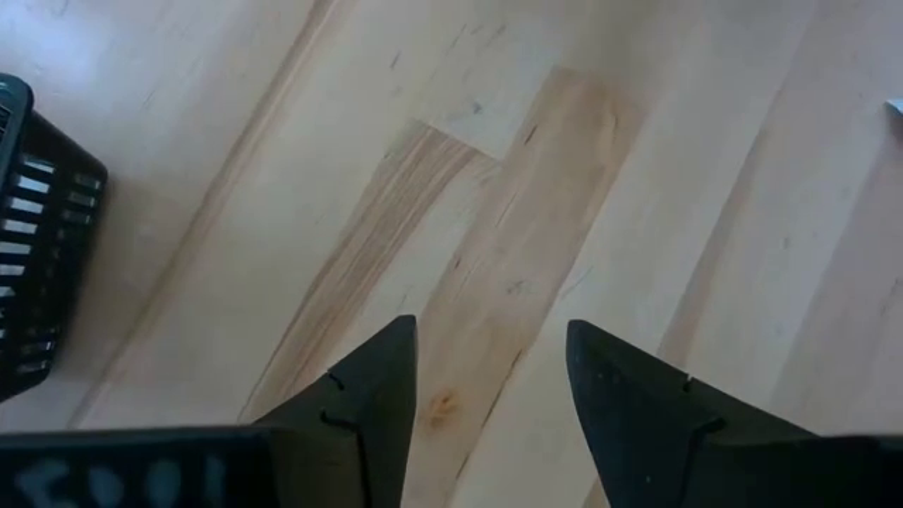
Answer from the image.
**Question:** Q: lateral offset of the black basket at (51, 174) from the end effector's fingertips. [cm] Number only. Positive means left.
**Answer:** 14.4

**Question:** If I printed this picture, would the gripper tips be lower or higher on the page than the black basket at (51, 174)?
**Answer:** lower

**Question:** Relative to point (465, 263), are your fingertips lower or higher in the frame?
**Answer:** lower

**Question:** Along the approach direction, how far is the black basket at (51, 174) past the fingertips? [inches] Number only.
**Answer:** 2.1

